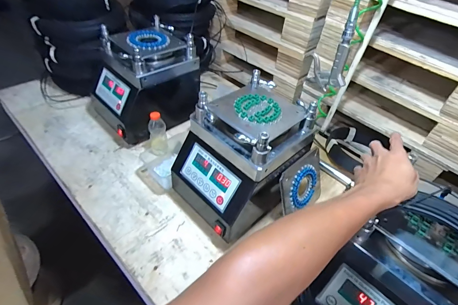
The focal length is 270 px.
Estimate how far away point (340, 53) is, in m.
0.552
